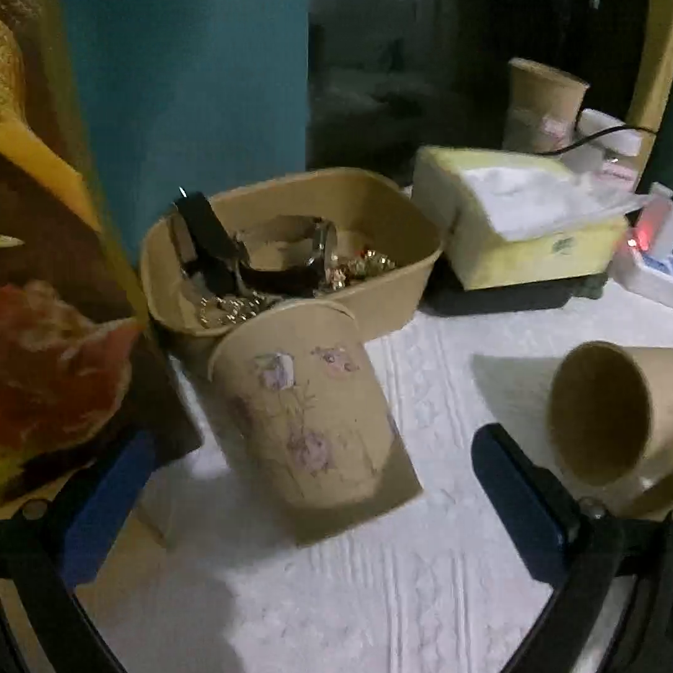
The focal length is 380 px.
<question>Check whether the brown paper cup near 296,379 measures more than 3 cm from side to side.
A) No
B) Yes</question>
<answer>B)</answer>
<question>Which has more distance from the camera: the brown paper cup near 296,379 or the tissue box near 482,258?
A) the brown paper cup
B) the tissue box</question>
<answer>B)</answer>
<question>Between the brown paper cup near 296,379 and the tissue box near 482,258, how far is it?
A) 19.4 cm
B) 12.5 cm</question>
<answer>B)</answer>
